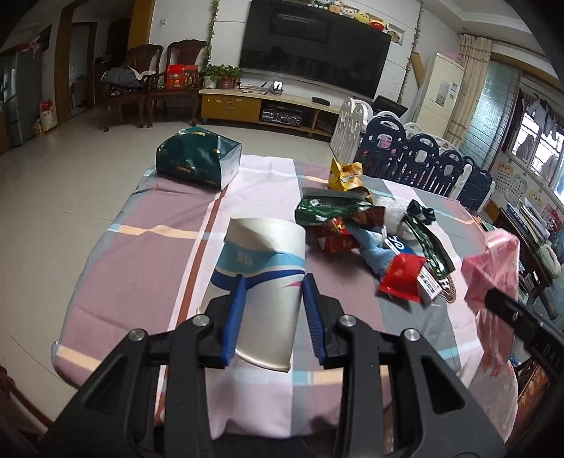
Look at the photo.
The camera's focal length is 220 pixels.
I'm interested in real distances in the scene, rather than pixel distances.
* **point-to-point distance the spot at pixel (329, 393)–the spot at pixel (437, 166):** 1.96 metres
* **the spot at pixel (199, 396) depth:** 0.04 metres
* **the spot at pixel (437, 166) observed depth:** 1.41 metres
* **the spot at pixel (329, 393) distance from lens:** 0.16 metres
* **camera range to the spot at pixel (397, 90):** 2.06 metres
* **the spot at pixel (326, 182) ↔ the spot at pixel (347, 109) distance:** 1.67 metres
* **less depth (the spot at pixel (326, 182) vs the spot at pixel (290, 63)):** the spot at pixel (326, 182)
